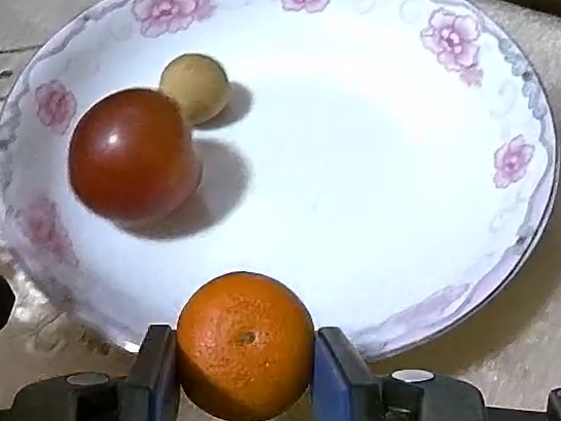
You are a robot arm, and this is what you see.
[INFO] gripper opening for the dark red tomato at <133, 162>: 3.9 cm
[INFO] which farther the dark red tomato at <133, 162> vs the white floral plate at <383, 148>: the white floral plate
